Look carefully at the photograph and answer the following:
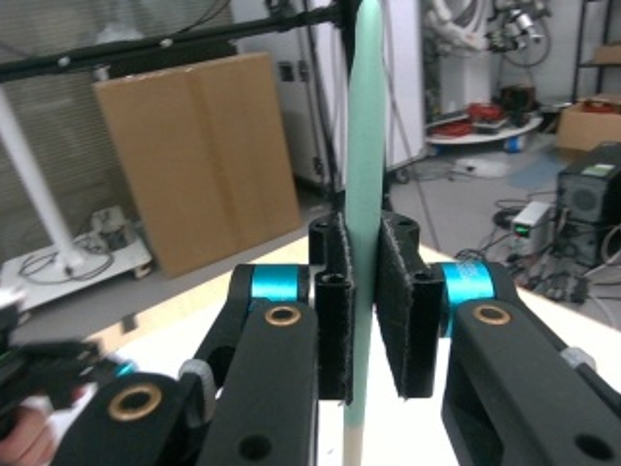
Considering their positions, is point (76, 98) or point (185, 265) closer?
point (185, 265)

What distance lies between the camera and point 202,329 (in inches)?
22.50

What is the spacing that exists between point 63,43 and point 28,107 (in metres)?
0.381

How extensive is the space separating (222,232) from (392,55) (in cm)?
128.9

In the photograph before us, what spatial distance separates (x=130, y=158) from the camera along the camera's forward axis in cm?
170.5

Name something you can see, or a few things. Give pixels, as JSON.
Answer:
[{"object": "handle", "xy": [363, 146]}]

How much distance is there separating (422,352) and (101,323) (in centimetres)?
186.2

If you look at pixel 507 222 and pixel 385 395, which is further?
pixel 507 222

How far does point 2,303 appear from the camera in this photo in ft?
0.958

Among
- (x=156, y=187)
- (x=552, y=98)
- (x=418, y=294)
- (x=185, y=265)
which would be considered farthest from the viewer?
(x=552, y=98)

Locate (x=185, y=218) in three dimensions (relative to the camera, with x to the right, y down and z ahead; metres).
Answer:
(-0.553, -0.065, 1.872)

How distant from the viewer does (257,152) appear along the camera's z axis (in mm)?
1945

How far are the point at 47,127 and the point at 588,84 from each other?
10.880 feet

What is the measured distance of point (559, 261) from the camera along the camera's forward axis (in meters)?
1.591

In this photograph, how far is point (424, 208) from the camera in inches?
86.02

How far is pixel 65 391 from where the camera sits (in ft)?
0.987

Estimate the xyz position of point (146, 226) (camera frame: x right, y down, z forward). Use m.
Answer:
(-0.702, -0.029, 1.811)

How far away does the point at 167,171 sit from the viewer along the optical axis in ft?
5.838
